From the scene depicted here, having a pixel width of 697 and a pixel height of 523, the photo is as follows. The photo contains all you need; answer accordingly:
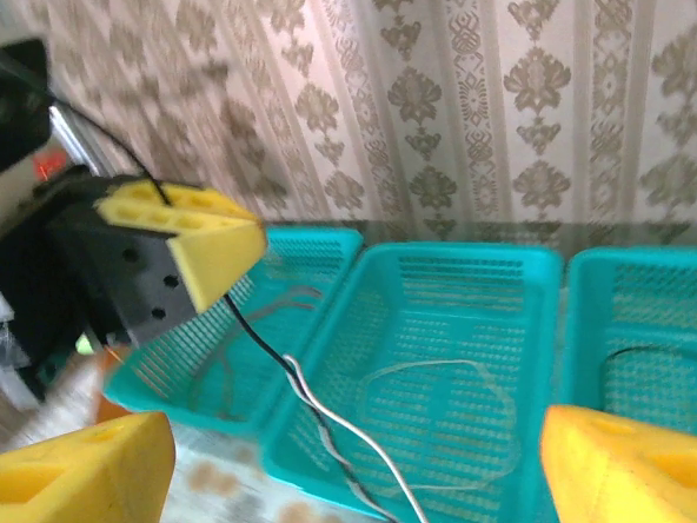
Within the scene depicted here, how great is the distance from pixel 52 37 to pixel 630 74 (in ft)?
2.705

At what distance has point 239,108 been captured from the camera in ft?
2.235

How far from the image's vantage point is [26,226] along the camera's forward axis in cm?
16.3

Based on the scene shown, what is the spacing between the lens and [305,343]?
1.840 feet

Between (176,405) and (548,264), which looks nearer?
(548,264)

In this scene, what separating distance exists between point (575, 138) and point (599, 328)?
0.231 meters

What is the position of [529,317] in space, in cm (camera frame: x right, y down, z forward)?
(23.7, 7.3, 60.1)

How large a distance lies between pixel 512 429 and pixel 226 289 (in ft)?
1.415

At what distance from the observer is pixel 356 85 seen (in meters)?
0.583

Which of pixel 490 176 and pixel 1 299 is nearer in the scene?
pixel 1 299

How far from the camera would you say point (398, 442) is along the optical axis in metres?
0.538

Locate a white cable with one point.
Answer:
[360, 432]

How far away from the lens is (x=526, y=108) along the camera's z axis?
0.520 m

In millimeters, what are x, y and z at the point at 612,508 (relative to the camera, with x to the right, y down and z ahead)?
(41, 38, 71)

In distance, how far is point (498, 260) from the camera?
59.2 cm

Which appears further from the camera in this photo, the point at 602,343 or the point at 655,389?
the point at 602,343

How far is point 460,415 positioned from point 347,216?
349mm

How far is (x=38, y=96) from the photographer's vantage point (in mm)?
170
